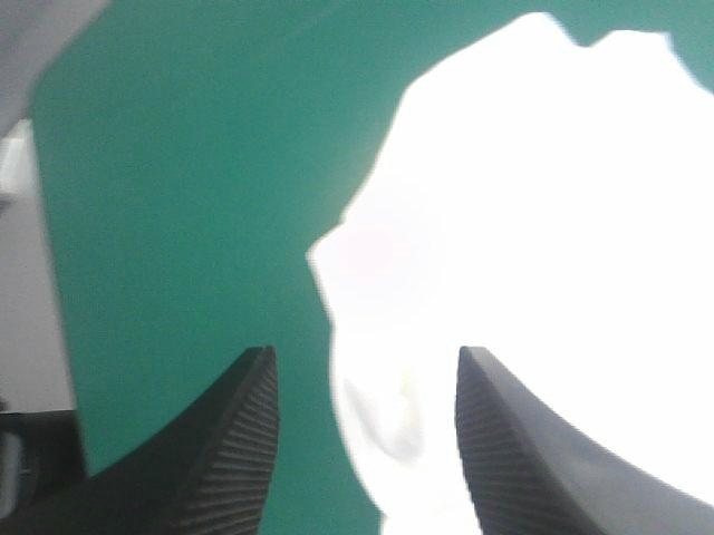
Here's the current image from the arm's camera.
What depth does the camera see the spot at pixel (64, 294) at? No need to be exact.
43cm
Depth comparison between the spot at pixel (183, 240) and the spot at pixel (169, 441): which is farther?
the spot at pixel (183, 240)
Checking: how far is the spot at pixel (183, 240) from the spot at pixel (169, 441)? No need to be exact.
31cm
Any idea how far the spot at pixel (358, 518) is from the spot at pixel (160, 414)? No need to be exact.
15cm
Tell me the distance between the camera and the spot at pixel (160, 414). No need to be exact.
35cm
Please tell me the depth of the spot at pixel (501, 89) as seen from the camera. No need to be exact.
28cm
